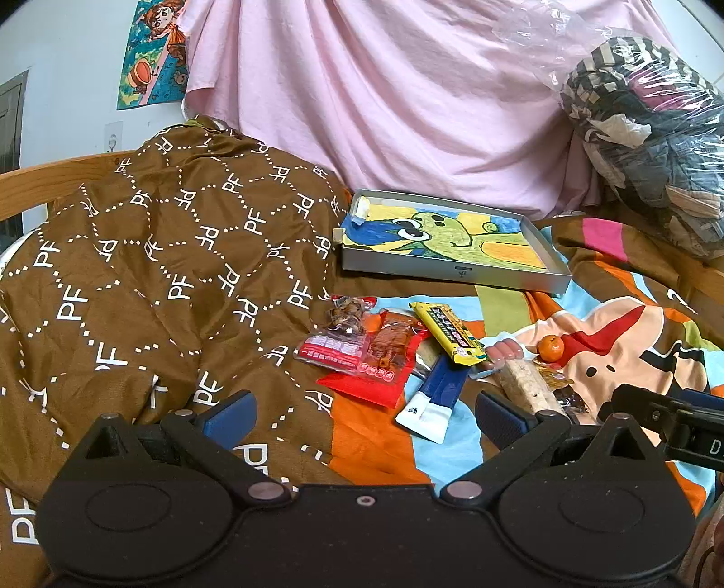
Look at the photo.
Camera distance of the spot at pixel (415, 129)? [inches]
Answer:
23.8
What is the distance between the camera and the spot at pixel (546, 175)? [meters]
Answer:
0.659
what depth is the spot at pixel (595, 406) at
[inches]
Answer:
12.0
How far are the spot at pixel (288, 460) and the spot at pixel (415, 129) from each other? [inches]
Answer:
24.9
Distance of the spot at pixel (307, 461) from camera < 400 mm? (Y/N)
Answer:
Y
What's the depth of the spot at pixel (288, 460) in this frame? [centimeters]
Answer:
19.6
